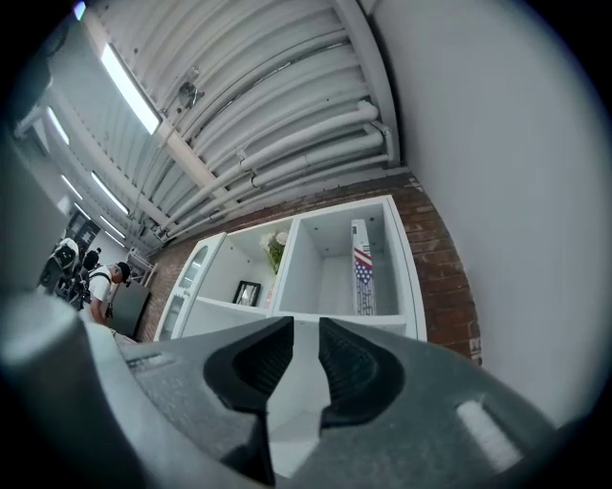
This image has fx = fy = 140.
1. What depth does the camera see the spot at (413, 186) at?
Approximately 77.7cm
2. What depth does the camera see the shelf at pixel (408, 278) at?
Approximately 23.9cm
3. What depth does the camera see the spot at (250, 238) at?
Approximately 64.5cm
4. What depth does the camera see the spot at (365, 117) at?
Approximately 64.1cm
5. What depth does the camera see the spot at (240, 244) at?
Approximately 70.9cm
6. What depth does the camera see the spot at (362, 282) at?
Approximately 28.6cm
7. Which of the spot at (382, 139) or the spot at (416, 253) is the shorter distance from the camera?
The spot at (416, 253)
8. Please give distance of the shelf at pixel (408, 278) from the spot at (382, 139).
Approximately 90.4cm
